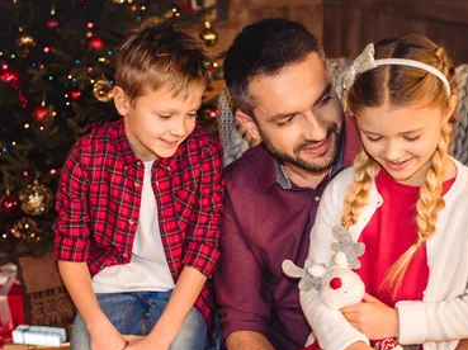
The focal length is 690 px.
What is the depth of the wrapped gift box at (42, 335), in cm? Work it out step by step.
Edge pixels: (11, 334), (67, 337)
True size ≈ 22.3 cm
Size in the image = √((67 − 11)² + (337 − 334)²) = 56 px
Depth = focal length × true size ÷ size in the image = 690 × 22.3 ÷ 56 = 274.8 cm
